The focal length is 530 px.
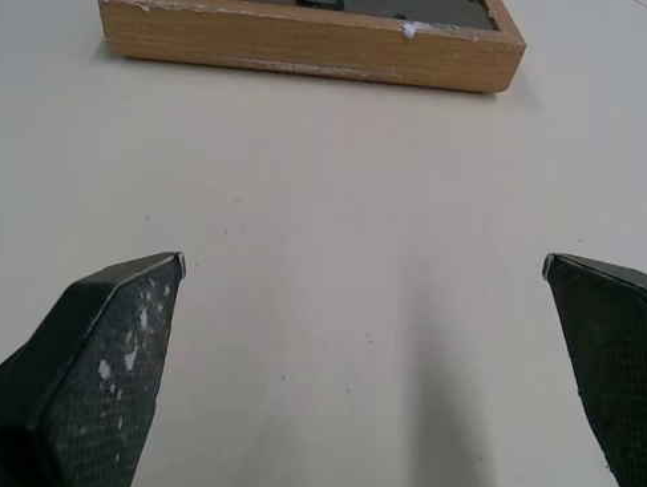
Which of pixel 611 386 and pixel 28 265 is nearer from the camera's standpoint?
pixel 611 386

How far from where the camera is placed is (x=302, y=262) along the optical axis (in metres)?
0.15

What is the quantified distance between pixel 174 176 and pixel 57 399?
0.384 feet

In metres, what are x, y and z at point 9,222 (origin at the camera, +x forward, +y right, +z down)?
(0.144, -0.087, -0.006)

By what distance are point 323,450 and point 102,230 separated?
0.09 metres

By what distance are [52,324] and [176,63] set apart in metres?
0.17

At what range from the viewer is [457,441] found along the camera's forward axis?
121mm

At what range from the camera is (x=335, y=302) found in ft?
0.47

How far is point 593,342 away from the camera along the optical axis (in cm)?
8.4

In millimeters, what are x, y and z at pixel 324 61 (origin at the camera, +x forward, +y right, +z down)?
(206, 1, -71)

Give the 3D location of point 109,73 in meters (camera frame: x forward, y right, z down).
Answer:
(0.199, -0.081, -0.064)

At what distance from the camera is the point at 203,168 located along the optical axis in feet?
0.56

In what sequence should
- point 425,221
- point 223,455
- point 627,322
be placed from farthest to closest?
point 425,221, point 223,455, point 627,322

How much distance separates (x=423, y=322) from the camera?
141mm

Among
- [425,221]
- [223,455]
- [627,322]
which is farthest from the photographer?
[425,221]

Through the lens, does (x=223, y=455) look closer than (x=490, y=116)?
Yes

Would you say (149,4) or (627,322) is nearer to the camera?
(627,322)

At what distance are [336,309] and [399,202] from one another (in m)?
0.05

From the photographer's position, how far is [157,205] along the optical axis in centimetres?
15.6

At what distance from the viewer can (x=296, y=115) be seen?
197mm

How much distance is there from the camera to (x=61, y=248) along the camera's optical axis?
0.14 m

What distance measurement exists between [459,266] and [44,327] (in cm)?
11.8
